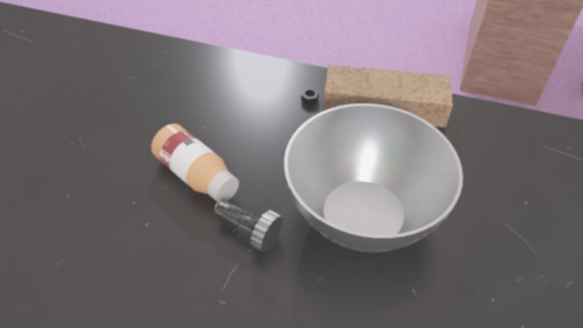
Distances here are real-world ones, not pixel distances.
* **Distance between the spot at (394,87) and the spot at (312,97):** 9.8 cm
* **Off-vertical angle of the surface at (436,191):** 28°
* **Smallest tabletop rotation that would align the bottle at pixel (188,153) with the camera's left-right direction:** 44°
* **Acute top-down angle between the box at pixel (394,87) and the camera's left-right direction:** 8°
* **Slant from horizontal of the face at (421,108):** 90°
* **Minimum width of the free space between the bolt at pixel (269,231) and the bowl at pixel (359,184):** 2.0 cm
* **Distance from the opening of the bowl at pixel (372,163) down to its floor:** 7.4 cm
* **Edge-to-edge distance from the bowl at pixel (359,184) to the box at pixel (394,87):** 6.3 cm
